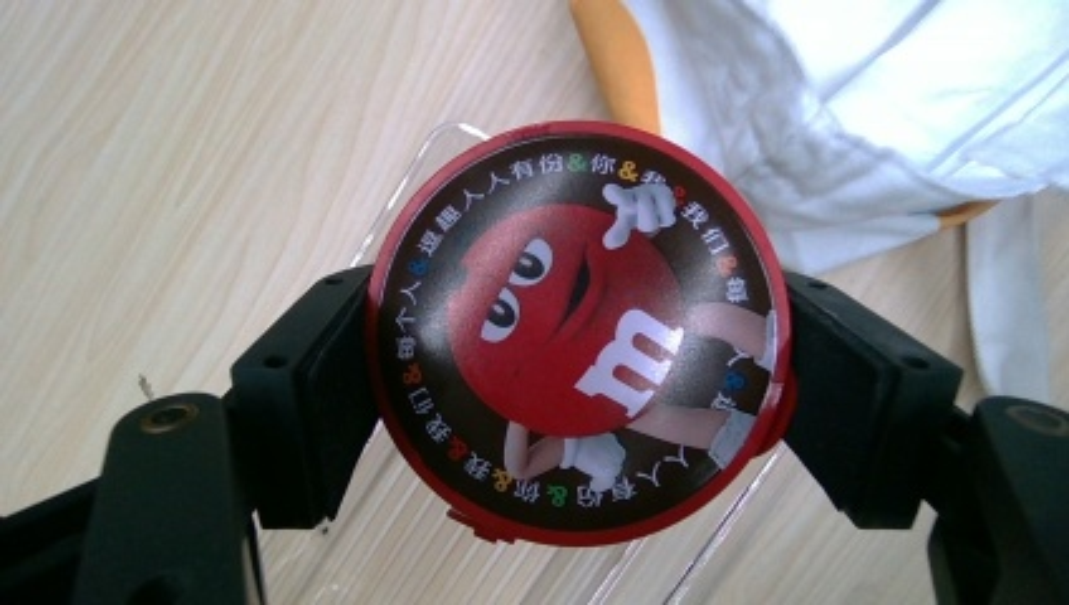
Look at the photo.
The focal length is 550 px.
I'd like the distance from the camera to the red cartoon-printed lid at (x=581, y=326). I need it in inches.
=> 3.1
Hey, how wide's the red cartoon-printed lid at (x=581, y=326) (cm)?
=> 6.2
